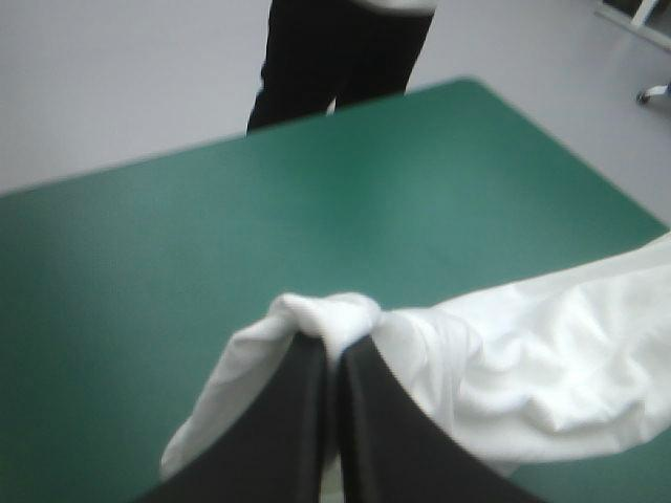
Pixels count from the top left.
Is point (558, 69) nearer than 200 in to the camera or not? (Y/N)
Y.
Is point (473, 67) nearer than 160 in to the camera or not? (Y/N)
Y.
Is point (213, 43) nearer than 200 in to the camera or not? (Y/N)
Y.
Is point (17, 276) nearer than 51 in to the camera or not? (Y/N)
Y.
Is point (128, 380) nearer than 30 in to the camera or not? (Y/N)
Y.
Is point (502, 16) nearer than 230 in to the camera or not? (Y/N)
Y.
